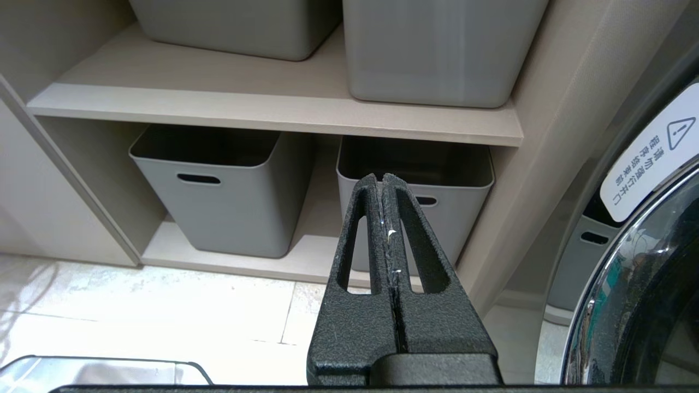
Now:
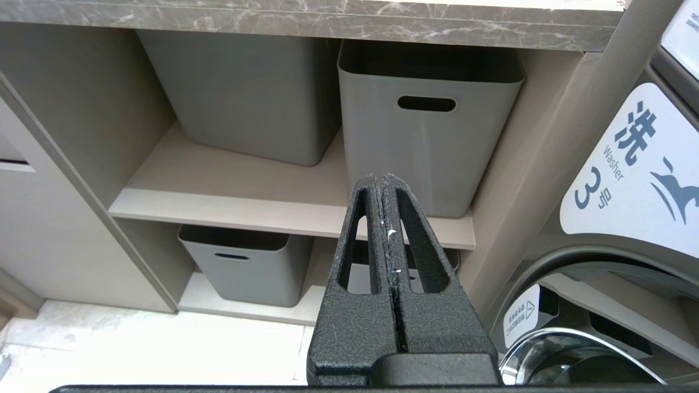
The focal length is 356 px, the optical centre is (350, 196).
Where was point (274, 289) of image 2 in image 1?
[257, 233]
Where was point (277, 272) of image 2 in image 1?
[260, 204]
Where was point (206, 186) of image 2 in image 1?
[162, 82]
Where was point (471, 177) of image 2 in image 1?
[523, 28]
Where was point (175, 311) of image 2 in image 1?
[138, 265]
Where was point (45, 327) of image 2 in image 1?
out of view
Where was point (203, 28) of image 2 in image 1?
out of view
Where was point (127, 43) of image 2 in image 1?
out of view
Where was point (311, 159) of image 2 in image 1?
[301, 53]
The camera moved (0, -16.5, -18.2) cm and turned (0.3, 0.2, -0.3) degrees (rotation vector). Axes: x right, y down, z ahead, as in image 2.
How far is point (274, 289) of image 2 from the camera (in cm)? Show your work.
Match in image 1: (257, 233)
Lens distortion: small
Corrected for the turn = (257, 233) rotated by (-0.3, -0.2, 0.3) degrees = (255, 234)
Parallax in y = 234 − 289 = -55 px
Pixels from centre = 234 − 196 = 38 px
Depth = (focal length × move down − pixels from centre × move ahead) ÷ parallax = (356 × (-16.5) − 38 × (-18.2)) ÷ (-55) = (-5874 − (-691.6)) ÷ (-55) = -5182.4 ÷ (-55) = 94.2 cm
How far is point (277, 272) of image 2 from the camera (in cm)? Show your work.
Match in image 1: (260, 204)
Lens distortion: small
Corrected for the turn = (260, 204) rotated by (-0.3, -0.2, 0.3) degrees = (259, 205)
Parallax in y = 205 − 272 = -67 px
Pixels from centre = 205 − 196 = 9 px
Depth = (focal length × move down − pixels from centre × move ahead) ÷ parallax = (356 × (-16.5) − 9 × (-18.2)) ÷ (-67) = (-5874 − (-163.8)) ÷ (-67) = -5710.2 ÷ (-67) = 85.2 cm
